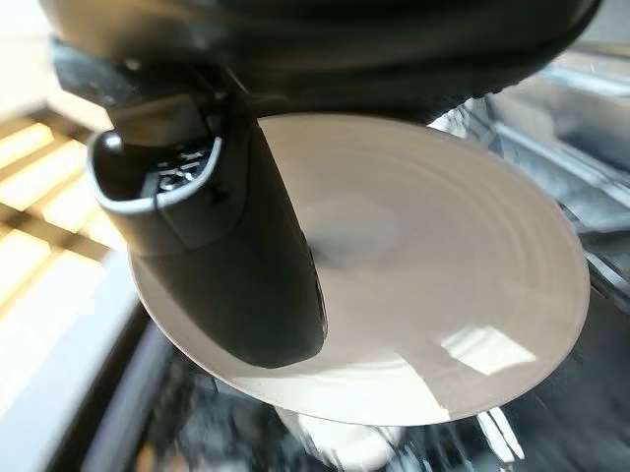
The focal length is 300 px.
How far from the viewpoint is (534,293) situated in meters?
0.104

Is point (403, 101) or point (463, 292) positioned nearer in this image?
point (403, 101)

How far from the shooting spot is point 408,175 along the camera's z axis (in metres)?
0.085

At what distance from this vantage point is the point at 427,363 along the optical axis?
150 mm

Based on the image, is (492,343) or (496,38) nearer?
(496,38)

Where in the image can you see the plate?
(434, 295)

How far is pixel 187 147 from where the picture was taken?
4.8 centimetres

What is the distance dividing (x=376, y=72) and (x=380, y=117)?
16mm

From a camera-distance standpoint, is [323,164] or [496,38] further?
[323,164]

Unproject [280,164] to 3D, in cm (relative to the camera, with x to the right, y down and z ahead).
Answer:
(-1.0, -2.3, 8.6)

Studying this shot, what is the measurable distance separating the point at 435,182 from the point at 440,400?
11.6cm

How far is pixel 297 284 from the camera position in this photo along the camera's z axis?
0.237ft

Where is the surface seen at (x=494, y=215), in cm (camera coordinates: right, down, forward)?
(5.3, -0.9, 8.8)

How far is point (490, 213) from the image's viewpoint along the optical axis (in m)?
0.088

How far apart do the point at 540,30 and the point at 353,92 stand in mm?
31

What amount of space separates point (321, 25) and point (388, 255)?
0.096m

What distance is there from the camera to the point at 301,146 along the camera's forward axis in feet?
0.261

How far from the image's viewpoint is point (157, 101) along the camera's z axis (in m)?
0.045
